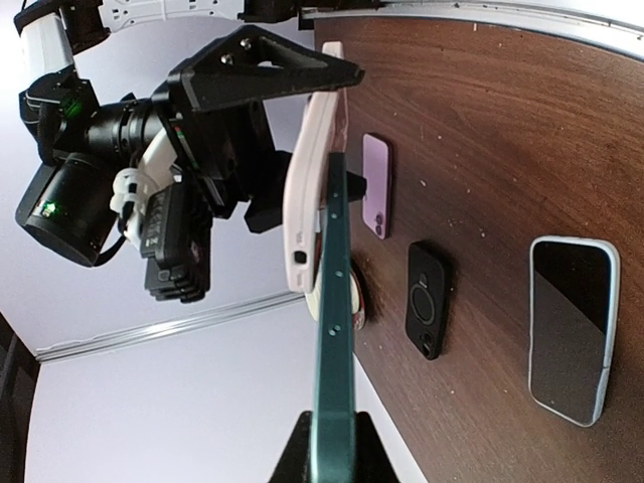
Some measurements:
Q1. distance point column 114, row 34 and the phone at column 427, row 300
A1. 70.7 centimeters

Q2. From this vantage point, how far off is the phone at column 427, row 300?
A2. 40.2 centimeters

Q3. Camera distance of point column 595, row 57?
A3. 14.3 centimeters

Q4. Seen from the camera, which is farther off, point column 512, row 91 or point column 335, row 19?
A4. Point column 335, row 19

